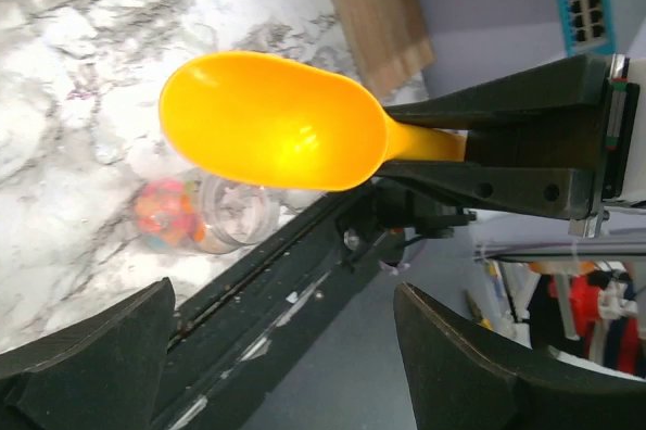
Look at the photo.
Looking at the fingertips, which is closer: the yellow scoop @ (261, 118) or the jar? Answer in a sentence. It's the yellow scoop that's closer.
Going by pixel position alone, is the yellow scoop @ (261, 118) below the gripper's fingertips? No.
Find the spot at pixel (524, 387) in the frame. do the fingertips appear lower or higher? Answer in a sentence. The fingertips are higher in the frame.
